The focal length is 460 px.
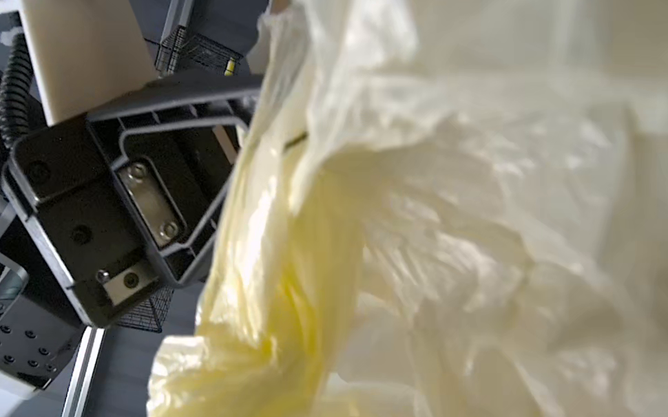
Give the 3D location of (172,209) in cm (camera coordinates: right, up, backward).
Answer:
(-5.8, -0.1, -16.0)

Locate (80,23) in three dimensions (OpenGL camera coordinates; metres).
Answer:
(-0.093, 0.063, -0.165)

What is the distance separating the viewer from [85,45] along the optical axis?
168mm

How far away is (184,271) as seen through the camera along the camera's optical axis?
160 mm

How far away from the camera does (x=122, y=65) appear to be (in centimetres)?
17.7

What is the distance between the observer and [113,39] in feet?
0.57

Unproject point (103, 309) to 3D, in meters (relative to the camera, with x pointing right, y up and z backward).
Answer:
(-0.086, -0.036, -0.161)

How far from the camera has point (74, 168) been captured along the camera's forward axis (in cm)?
15.0

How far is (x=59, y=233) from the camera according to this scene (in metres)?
0.15

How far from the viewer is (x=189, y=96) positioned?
13.0 centimetres

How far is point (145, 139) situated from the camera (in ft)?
0.50

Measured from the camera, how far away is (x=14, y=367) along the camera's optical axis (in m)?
0.26

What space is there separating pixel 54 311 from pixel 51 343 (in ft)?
0.08
